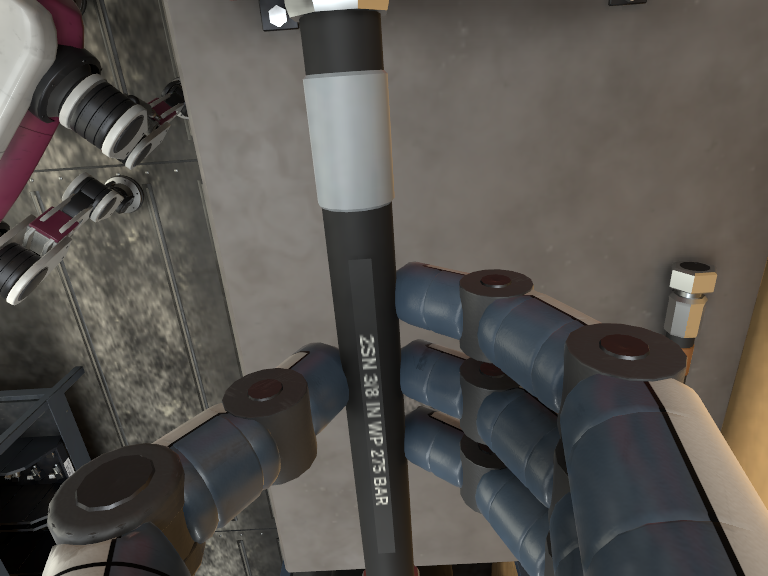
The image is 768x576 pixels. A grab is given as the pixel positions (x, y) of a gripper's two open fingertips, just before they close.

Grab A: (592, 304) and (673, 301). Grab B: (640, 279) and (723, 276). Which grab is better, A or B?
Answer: B

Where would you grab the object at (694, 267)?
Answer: [[680, 295], [689, 248]]

